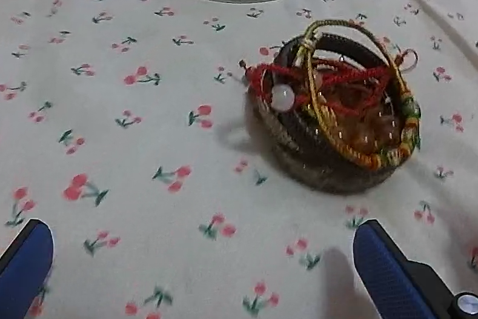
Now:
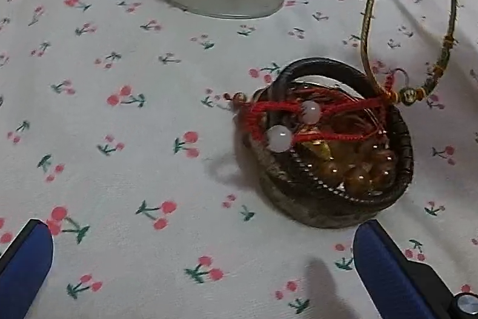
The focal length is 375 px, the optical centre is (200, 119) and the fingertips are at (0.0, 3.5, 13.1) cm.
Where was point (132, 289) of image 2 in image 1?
[147, 246]
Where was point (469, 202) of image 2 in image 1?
out of view
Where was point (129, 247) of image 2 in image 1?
[145, 208]
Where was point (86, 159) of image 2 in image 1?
[105, 133]
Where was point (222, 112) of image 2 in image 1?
[233, 87]
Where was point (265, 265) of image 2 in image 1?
[276, 224]
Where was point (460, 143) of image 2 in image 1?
[468, 111]
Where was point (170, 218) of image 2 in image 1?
[185, 182]
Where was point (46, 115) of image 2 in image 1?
[66, 96]
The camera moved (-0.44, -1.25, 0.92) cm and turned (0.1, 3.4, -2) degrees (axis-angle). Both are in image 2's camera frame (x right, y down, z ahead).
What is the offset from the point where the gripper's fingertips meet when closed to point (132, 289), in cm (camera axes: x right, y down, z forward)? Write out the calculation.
In image 1: (147, 246)
Lens distortion: too large to triangulate
Depth ~ 11.2 cm
Right of the camera ~ -2.2 cm
Down from the camera ~ 5.6 cm
From the fingertips = (right, down, depth) - fingertips = (-2.2, 5.6, 11.2) - (0.0, 3.5, 13.1) = (-2.2, 2.1, -1.9) cm
If I closed now, would that point be between the fingertips? maybe
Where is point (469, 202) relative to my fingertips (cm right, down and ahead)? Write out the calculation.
In image 1: out of view, so can't triangulate
Depth ~ 14.9 cm
Right of the camera ~ 13.5 cm
Down from the camera ~ 4.2 cm
From the fingertips = (right, down, depth) - fingertips = (13.5, 4.2, 14.9) - (0.0, 3.5, 13.1) = (13.5, 0.7, 1.8) cm
If I closed now, would that point be between the fingertips? no
